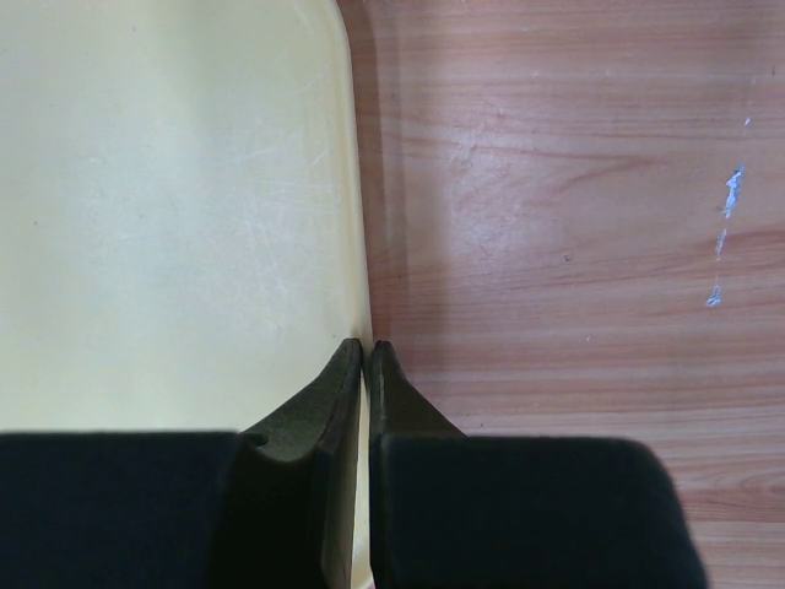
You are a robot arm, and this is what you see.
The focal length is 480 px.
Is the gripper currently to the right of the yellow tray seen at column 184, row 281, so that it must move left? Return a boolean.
True
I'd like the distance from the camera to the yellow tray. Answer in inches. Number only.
5.8
